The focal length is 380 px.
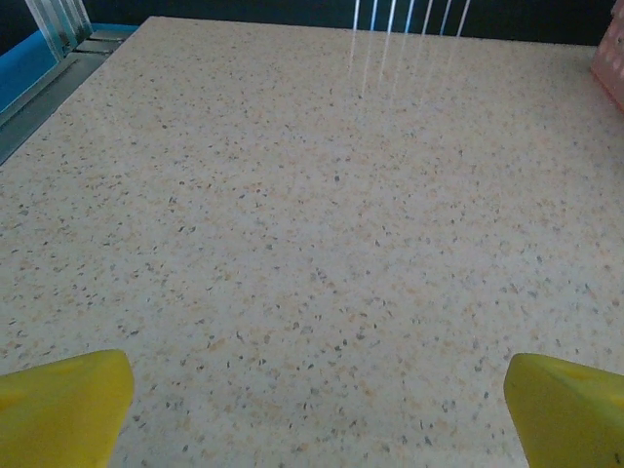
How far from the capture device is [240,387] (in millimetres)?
159

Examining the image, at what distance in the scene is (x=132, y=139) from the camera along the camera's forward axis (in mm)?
268

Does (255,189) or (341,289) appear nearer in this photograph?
(341,289)

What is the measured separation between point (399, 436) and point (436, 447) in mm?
14

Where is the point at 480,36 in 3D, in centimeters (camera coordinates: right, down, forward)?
(17.9, -21.0, 40.0)

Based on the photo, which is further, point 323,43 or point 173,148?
point 323,43

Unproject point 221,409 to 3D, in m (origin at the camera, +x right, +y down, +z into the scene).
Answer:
(-0.037, 0.072, 0.153)

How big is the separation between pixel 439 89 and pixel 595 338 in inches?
9.09

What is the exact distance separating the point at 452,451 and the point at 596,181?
0.690ft

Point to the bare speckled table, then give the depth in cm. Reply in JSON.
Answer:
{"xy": [292, 195], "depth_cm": 23.5}

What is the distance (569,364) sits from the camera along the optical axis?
82 mm

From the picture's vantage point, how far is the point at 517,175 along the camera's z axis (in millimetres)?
254

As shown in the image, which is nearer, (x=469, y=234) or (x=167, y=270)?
(x=167, y=270)

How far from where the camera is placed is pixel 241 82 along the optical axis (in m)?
0.325

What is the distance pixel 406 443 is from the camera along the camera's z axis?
147mm

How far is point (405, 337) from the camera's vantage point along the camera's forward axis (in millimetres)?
176

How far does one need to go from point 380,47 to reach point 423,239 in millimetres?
252

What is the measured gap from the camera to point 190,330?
0.175 m
